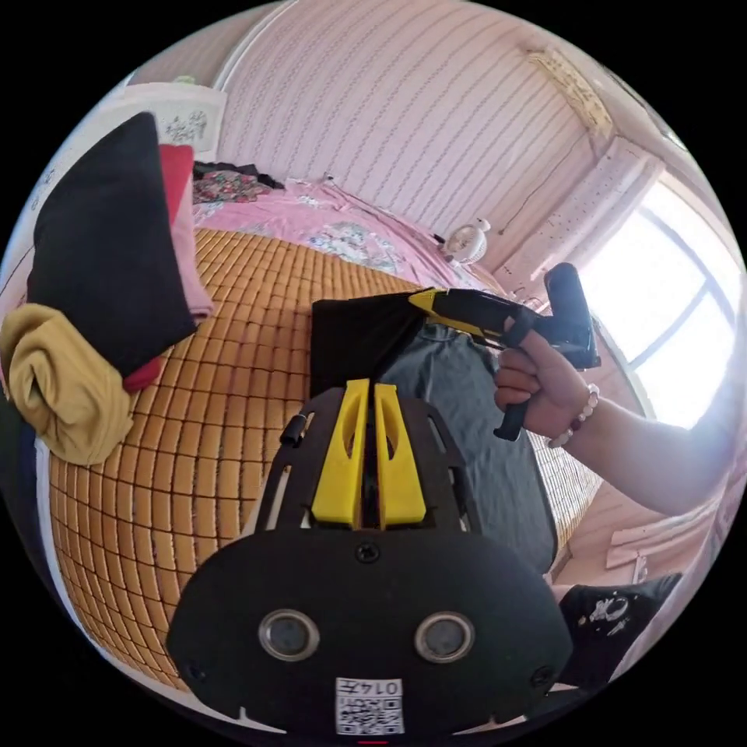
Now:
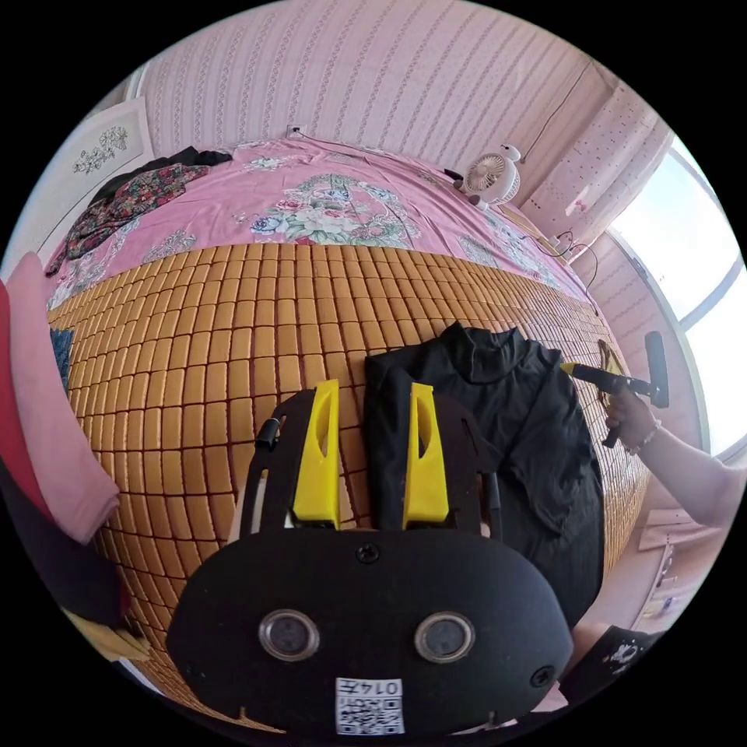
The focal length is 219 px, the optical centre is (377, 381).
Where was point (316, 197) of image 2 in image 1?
[343, 235]
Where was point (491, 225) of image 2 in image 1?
[457, 277]
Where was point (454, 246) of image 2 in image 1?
[423, 281]
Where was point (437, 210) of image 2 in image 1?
[418, 260]
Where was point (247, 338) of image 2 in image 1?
[309, 284]
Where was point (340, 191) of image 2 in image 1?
[358, 235]
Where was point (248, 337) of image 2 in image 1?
[309, 283]
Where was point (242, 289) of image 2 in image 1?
[306, 265]
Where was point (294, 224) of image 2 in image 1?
[331, 246]
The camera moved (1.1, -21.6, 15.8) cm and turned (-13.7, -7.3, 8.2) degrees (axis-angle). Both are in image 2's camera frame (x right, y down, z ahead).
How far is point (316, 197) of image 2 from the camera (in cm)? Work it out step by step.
In image 1: (343, 235)
Lens distortion: too large to triangulate
Estimated depth ≈ 34.8 cm
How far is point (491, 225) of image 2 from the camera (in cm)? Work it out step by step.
In image 1: (457, 277)
Lens distortion: too large to triangulate
Estimated depth ≈ 55.2 cm
